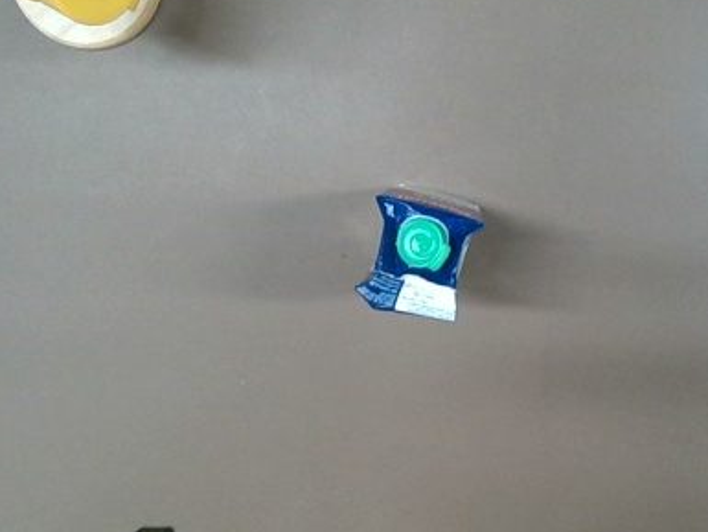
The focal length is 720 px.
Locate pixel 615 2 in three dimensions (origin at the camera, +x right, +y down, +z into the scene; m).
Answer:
(0.224, -0.225, 0.599)

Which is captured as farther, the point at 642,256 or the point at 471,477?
the point at 471,477

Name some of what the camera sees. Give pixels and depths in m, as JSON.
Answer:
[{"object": "milk", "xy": [423, 256], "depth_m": 0.446}]

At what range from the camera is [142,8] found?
25.20 inches

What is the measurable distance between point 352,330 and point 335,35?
0.862 ft

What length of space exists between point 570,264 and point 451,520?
277 millimetres

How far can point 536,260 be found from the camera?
25.13 inches

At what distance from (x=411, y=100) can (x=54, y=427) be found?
46.8 cm

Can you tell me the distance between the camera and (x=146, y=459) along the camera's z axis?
0.717 meters

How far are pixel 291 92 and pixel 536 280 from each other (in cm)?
27.6

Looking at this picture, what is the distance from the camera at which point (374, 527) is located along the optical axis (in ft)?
2.287

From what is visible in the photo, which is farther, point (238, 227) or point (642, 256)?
point (238, 227)

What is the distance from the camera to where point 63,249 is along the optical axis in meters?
0.696

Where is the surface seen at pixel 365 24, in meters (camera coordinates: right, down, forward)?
(0.011, -0.208, 0.630)

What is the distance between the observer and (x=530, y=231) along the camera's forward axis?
0.635 metres

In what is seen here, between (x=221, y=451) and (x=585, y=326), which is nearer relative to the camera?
(x=585, y=326)

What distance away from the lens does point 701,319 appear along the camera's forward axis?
625 millimetres

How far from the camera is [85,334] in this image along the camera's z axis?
70.5cm
